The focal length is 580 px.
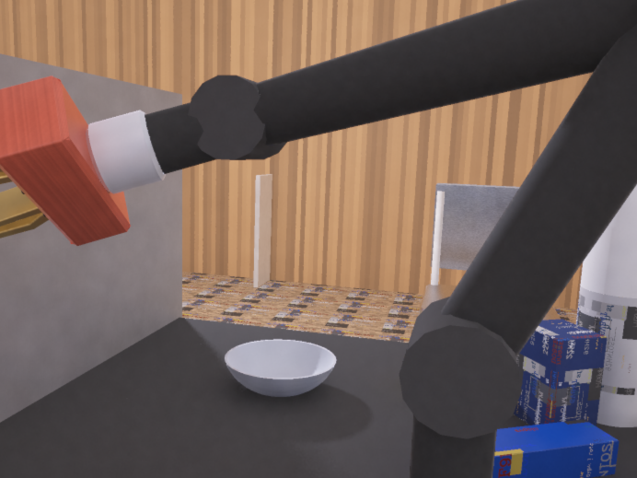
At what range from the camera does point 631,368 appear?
2.215 feet

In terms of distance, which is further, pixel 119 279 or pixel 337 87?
pixel 119 279

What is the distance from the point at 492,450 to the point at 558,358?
1.143 feet

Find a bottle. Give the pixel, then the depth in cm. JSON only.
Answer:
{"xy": [627, 302], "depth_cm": 66.6}

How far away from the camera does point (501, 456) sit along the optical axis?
537mm

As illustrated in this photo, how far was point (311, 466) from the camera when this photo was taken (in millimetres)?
571

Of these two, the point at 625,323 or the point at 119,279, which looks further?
the point at 119,279

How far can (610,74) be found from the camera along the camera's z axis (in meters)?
0.283

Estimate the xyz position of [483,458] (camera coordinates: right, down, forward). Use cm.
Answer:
(9.1, 12.1, 32.3)

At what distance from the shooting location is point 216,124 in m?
0.425

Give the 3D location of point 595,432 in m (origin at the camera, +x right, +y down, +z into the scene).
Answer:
(0.279, 0.195, 0.591)

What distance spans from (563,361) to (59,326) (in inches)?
23.53

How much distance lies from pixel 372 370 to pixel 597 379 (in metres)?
0.294

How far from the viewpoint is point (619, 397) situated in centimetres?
68.2

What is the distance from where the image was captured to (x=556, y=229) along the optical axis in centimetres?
29.1

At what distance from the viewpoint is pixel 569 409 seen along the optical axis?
0.653 meters

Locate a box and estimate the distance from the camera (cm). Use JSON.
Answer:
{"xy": [561, 374], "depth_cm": 64.2}

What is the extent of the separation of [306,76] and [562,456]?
0.431 m

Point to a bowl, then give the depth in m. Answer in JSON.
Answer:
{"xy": [281, 366], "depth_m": 0.806}

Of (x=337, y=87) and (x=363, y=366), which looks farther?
(x=363, y=366)
